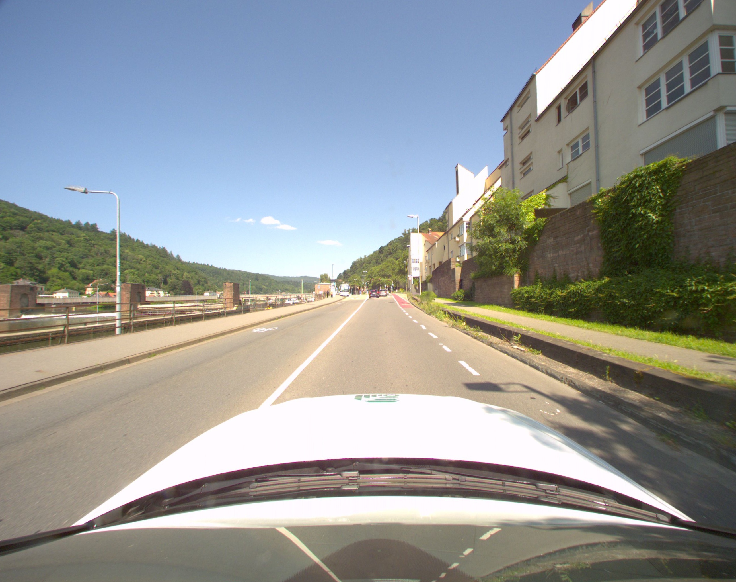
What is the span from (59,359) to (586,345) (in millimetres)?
11820

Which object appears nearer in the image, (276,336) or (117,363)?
(117,363)

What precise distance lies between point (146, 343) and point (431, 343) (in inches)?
335

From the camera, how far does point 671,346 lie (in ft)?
18.5

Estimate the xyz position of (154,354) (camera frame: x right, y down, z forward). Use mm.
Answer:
(-5605, 1645, 7386)

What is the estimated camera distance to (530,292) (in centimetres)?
1338

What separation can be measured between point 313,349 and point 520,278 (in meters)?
13.0

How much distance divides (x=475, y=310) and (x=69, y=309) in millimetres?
16008

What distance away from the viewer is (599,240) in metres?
10.3

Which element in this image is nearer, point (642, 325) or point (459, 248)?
point (642, 325)

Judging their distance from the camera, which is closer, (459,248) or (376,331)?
(376,331)

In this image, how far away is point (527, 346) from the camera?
6.47 m

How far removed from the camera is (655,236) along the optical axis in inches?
318

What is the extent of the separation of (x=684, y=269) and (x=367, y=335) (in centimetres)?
925

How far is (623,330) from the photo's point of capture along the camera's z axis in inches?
293

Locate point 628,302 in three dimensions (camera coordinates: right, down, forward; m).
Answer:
(7.68, 0.33, 7.99)

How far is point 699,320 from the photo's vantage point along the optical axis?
6.33 m

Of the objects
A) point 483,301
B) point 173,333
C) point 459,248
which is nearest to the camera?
point 173,333

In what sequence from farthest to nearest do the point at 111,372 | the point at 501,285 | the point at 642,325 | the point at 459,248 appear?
the point at 459,248, the point at 501,285, the point at 642,325, the point at 111,372

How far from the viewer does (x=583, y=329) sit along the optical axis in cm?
800

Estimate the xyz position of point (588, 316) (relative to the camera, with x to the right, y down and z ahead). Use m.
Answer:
(8.11, 0.94, 9.98)

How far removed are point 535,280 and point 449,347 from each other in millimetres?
9999

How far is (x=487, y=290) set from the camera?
63.2 feet
